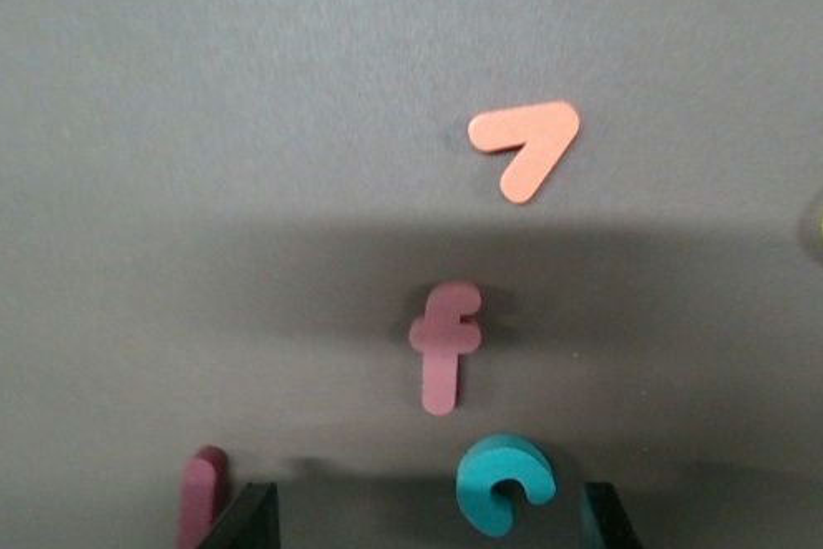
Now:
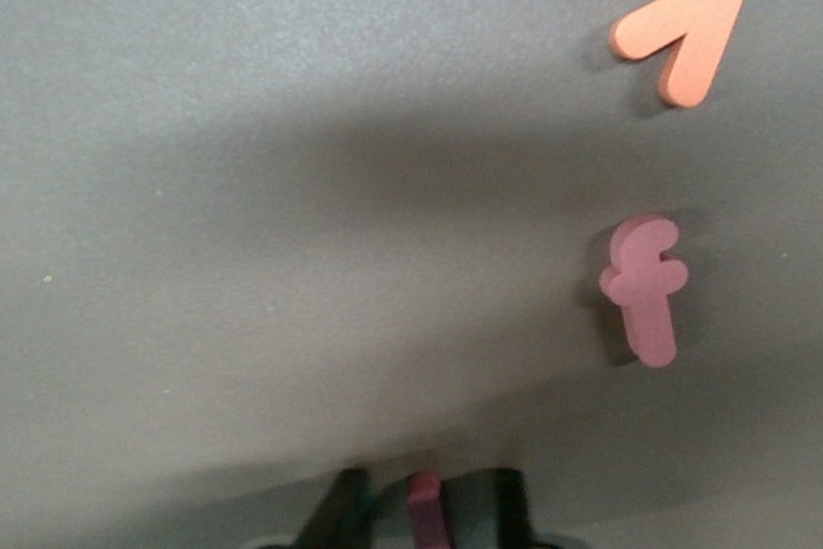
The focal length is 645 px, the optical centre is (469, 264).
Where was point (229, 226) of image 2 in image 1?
[118, 181]
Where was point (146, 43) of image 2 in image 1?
[100, 16]
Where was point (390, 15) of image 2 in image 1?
[300, 56]
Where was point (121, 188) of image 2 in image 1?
[40, 121]
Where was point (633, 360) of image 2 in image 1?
[424, 405]
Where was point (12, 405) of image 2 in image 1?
out of view
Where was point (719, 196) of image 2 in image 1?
[531, 286]
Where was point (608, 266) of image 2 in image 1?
[420, 316]
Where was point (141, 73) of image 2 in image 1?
[88, 37]
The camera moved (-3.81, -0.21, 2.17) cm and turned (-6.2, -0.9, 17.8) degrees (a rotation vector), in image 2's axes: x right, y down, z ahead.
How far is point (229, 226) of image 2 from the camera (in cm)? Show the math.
Same point in image 1: (118, 181)
Lens distortion: small
Without the rotation = (118, 181) rotated by (6.2, 0.9, -17.8) degrees = (108, 222)
Shift in x = 108 - 229 = -121 px
Pixels from centre = 108 - 469 = -361 px
Depth = (focal length * move right - pixels from centre * move ahead) / shift = (645 * (-3.81) - (-361) * 2.17) / (-121) = (-2457.45 - (-783.37)) / (-121) = -1674.08 / (-121) = 13.8 cm
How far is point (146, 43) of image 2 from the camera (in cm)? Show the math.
Same point in image 1: (100, 16)
Lens distortion: small
Without the rotation = (100, 16) rotated by (6.2, 0.9, -17.8) degrees = (29, 66)
Shift in x = 29 - 146 = -117 px
Pixels from centre = 29 - 469 = -440 px
Depth = (focal length * move right - pixels from centre * move ahead) / shift = (645 * (-3.81) - (-440) * 2.17) / (-117) = (-2457.45 - (-954.8)) / (-117) = -1502.65 / (-117) = 12.8 cm
